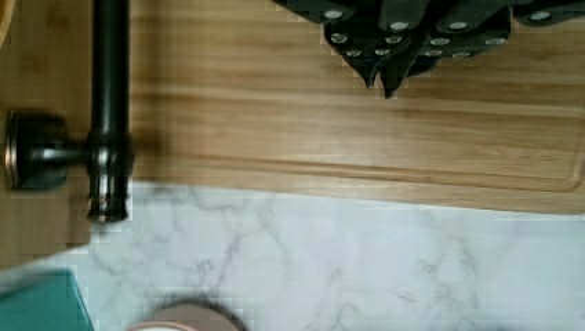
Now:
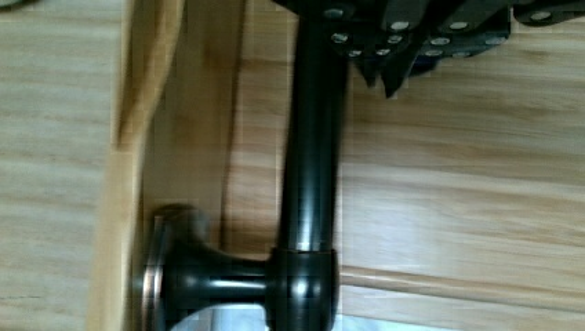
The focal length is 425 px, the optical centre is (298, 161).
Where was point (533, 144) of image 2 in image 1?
[298, 64]
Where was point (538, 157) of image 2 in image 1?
[302, 74]
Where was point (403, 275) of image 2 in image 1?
[217, 159]
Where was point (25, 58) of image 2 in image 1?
out of view
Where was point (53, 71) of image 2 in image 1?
out of view
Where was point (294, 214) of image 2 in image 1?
[97, 108]
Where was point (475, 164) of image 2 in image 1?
[261, 81]
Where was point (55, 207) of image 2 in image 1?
out of view
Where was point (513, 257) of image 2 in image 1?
[287, 142]
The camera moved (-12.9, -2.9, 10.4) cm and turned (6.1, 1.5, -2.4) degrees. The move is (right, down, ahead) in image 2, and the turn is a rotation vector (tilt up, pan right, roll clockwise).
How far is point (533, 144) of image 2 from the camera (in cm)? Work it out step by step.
Match in image 1: (298, 64)
Lens distortion: small
With the camera's turn undone = (298, 64) rotated by (-6.1, -1.5, 2.4) degrees = (290, 110)
Disparity in x = 290 - 533 = -243 px
Pixels from centre = 290 - 298 = -8 px
Depth = (focal length * move right - pixels from centre * move ahead) / disparity = (425 * (-12.9) - (-8) * 10.4) / (-243) = (-5482.5 - (-83.2)) / (-243) = -5399.3 / (-243) = 22.2 cm
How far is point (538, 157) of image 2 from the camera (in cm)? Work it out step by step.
Match in image 1: (302, 74)
Lens distortion: small
With the camera's turn undone = (302, 74) rotated by (-6.1, -1.5, 2.4) degrees = (294, 120)
Disparity in x = 294 - 538 = -244 px
Pixels from centre = 294 - 298 = -4 px
Depth = (focal length * move right - pixels from centre * move ahead) / disparity = (425 * (-12.9) - (-4) * 10.4) / (-244) = (-5482.5 - (-41.6)) / (-244) = -5440.9 / (-244) = 22.3 cm
